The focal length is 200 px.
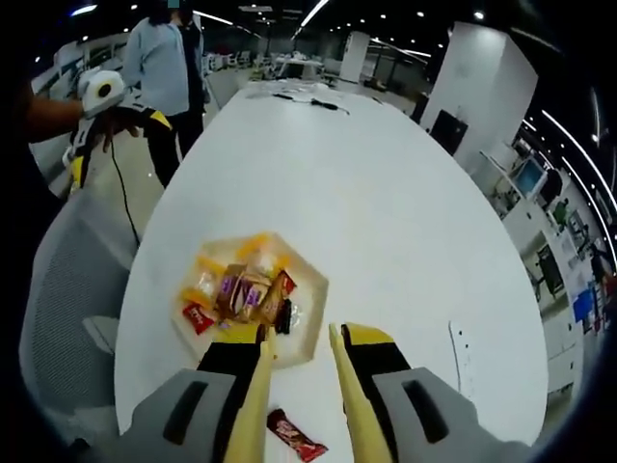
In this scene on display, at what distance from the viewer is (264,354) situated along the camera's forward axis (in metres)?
0.073

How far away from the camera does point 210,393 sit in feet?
0.147

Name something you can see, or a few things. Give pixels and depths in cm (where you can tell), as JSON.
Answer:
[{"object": "red snack bar", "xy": [296, 434]}, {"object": "white table", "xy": [386, 193], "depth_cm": 49.2}]

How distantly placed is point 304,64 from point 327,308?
5.611 meters

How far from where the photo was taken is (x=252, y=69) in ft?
13.912

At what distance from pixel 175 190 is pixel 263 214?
222 mm

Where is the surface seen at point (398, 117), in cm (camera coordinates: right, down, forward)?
(63.6, -80.3, 110.9)

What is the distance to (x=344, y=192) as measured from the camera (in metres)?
0.460

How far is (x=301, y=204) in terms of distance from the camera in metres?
0.412

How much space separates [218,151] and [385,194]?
18.25 inches

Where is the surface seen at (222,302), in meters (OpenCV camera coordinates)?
(-0.110, 0.089, 0.246)

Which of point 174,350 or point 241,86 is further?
point 241,86

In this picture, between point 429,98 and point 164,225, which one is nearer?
point 164,225

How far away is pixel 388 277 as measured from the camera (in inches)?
13.26

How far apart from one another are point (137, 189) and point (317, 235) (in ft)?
6.779

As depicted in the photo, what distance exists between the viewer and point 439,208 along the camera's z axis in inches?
19.85

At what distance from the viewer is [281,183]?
0.445m

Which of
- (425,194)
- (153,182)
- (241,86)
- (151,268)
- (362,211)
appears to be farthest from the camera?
(153,182)
